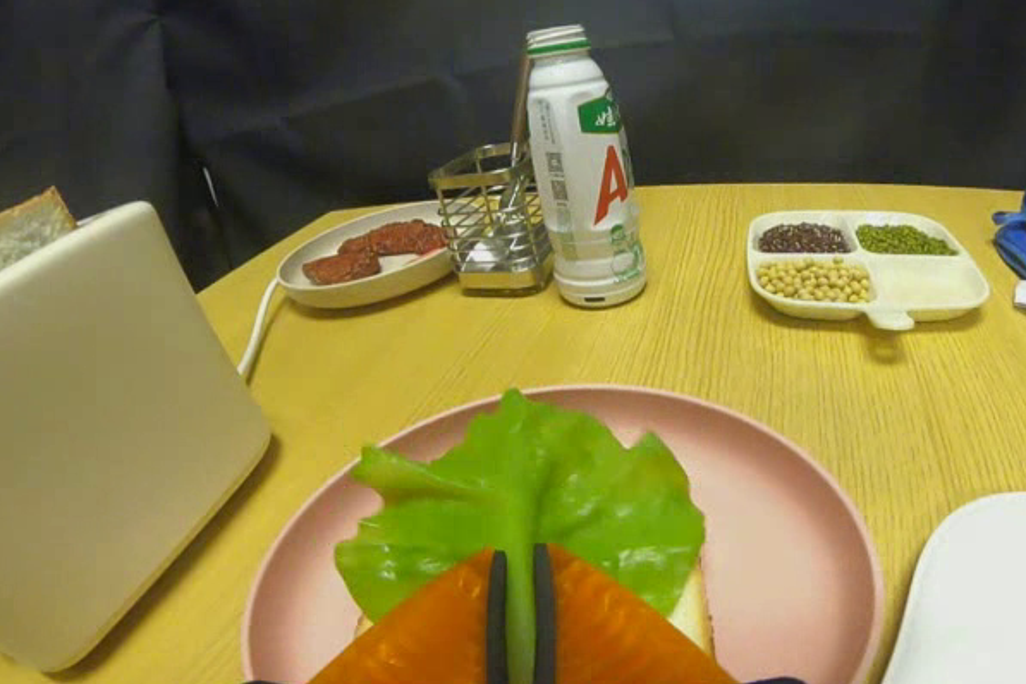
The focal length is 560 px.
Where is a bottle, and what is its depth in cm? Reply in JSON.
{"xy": [581, 152], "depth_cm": 32.3}
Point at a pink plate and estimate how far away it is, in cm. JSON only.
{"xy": [794, 578], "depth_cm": 15.4}
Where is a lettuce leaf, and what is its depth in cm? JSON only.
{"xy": [588, 478], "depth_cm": 17.6}
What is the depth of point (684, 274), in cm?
40.2
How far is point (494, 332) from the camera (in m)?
0.39
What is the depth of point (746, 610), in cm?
15.1
